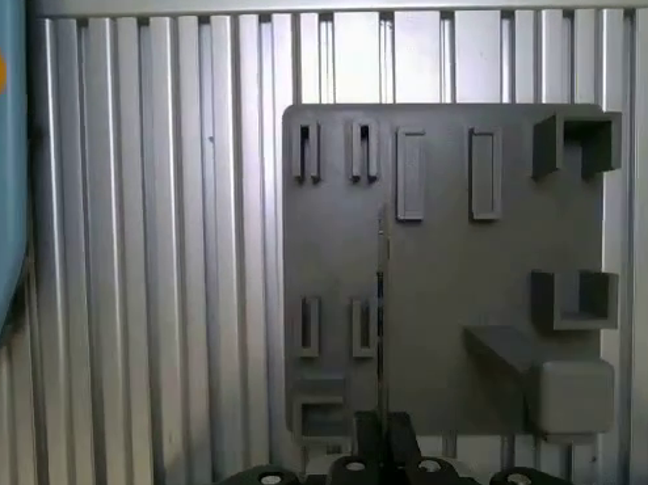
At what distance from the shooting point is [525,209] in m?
0.330

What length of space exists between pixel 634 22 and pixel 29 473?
50.7cm

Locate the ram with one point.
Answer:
[379,302]

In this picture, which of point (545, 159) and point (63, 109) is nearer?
point (545, 159)

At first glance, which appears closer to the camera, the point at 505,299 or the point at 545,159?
the point at 545,159

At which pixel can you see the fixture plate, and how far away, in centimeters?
(447, 275), 33.1 centimeters

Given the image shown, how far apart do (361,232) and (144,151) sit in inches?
6.09

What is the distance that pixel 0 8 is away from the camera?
308 mm

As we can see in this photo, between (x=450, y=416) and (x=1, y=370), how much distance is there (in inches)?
11.96

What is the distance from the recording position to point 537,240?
1.080 feet

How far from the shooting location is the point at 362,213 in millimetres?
333

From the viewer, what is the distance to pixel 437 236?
1.086 feet

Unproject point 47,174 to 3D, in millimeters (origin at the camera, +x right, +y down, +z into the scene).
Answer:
(-183, -45, 349)

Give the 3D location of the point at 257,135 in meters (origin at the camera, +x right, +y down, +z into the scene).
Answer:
(-0.043, -0.070, 0.346)

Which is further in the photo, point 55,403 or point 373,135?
point 55,403

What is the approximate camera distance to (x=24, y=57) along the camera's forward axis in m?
0.314

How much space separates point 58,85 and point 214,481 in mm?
285

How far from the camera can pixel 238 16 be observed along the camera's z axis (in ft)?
1.142

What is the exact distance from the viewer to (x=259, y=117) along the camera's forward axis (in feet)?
1.136
